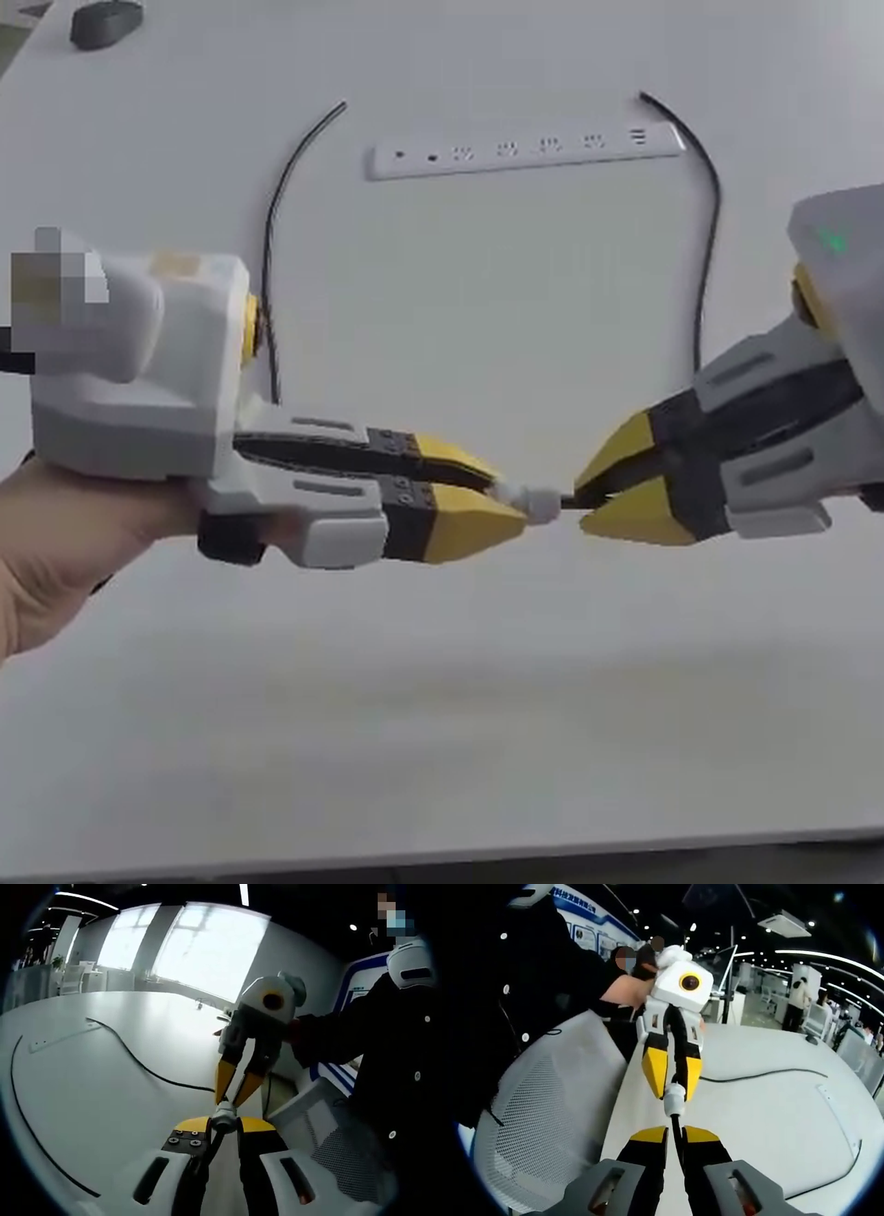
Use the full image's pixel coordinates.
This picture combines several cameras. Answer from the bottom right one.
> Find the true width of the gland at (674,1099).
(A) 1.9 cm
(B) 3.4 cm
A
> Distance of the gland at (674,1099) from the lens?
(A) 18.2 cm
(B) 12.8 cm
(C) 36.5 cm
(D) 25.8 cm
B
